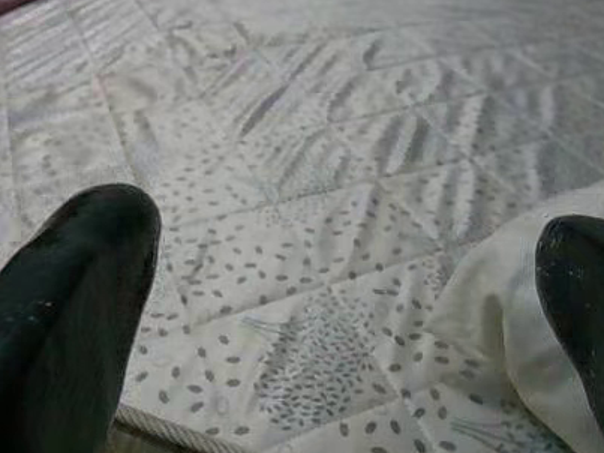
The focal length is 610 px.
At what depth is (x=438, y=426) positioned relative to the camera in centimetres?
36.0

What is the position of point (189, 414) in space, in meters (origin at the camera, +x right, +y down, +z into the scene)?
(-0.066, 0.110, 0.367)

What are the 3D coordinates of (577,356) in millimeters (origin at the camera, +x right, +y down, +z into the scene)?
(41, 19, 91)

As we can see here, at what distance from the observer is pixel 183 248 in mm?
474

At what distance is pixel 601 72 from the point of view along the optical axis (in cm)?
71.1

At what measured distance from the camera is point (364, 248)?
1.552 ft

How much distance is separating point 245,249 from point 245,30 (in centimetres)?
42.0

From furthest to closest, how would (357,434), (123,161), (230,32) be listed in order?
(230,32) > (123,161) > (357,434)

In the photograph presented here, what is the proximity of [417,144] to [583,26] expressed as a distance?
0.411m

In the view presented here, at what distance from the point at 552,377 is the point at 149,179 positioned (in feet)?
1.206

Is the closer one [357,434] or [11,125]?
[357,434]

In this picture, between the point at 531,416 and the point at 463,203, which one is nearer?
the point at 531,416

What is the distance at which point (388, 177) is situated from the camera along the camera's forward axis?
0.544m

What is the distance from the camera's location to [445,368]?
15.29 inches

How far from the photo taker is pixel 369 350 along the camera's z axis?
40.1 cm

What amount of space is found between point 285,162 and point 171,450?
11.05 inches

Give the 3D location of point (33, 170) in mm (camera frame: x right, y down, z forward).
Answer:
(-241, -51, 552)

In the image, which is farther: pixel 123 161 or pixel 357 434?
pixel 123 161

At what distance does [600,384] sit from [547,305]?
19mm

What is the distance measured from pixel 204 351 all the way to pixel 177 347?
18mm

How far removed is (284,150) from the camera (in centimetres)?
57.5

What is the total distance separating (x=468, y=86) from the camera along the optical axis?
0.678 metres

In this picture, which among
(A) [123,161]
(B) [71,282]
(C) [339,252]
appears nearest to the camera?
(B) [71,282]
